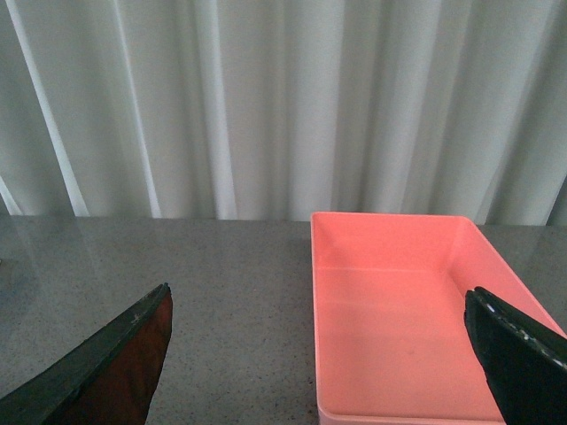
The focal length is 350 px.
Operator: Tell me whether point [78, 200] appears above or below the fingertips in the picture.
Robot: Above.
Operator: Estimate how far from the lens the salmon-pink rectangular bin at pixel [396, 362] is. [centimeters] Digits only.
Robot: 43.5
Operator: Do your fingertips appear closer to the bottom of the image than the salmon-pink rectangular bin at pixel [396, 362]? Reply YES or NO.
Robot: NO.
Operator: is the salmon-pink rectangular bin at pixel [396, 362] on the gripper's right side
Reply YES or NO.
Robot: YES.
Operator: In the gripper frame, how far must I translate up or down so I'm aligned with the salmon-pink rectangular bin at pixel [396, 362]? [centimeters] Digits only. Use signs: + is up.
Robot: -30.5
